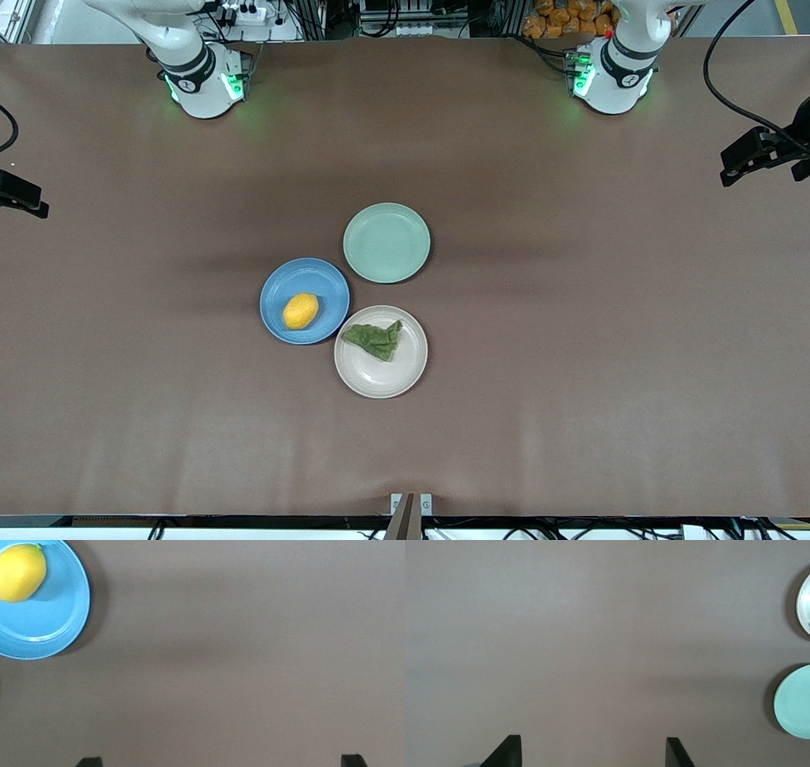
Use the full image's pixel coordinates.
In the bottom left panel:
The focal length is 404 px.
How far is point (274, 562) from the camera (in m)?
0.575
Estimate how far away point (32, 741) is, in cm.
63.8
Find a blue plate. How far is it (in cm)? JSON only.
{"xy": [50, 624], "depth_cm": 58.6}
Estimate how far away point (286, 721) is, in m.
0.623
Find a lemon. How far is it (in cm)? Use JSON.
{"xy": [15, 570], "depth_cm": 50.6}
